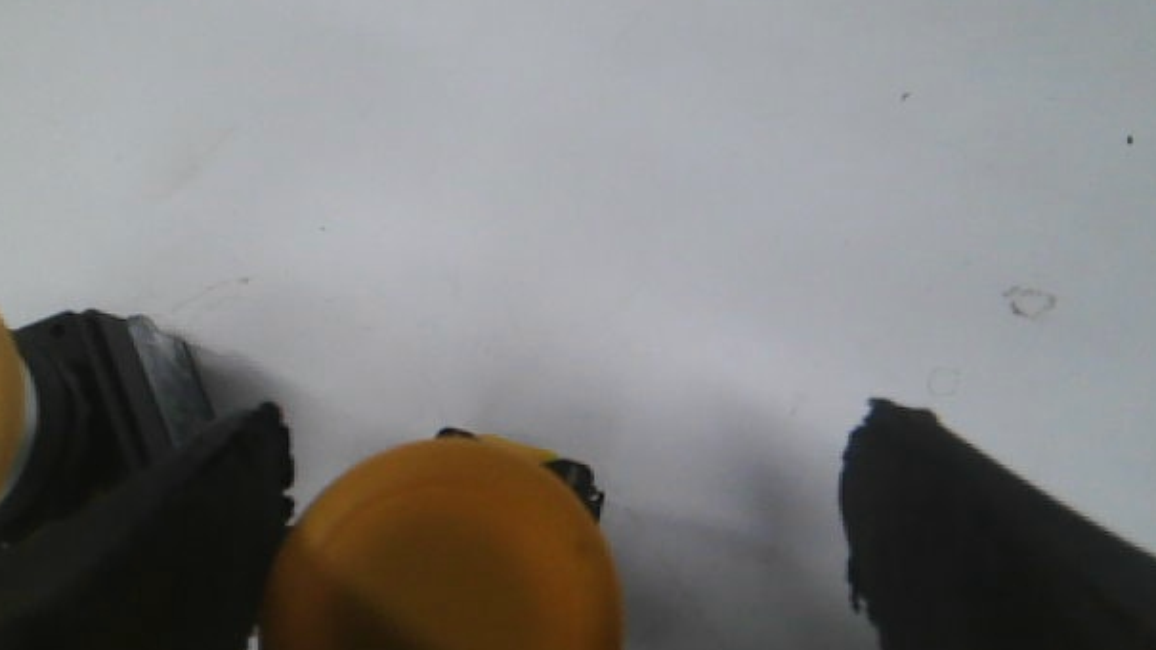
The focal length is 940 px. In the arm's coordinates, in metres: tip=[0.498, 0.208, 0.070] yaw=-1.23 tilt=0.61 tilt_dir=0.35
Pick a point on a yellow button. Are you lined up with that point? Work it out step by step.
Yellow button: pixel (440, 620)
Spot straight below the gripper: (567, 524)
Offset right in the image ≈ -0.013 m
Offset up in the image ≈ -0.009 m
Image right, in the arm's axes = (cos(yaw), sin(yaw)) = (cos(-1.23), sin(-1.23)) = (0.334, -0.942)
Image up, in the arm's axes = (-sin(yaw), cos(yaw)) = (0.942, 0.334)
Move = offset right × image right + offset up × image up = -0.013 × (0.334, -0.942) + (-0.009) × (0.942, 0.334) = (-0.013, 0.009) m
Goal = tip + move = (0.498, 0.208) + (-0.013, 0.009) = (0.485, 0.217) m
Distance to move = √((-0.013)² + 0.009²) = 0.016 m
Lined up (within 0.02 m)? 0.016 < 0.02, so yes
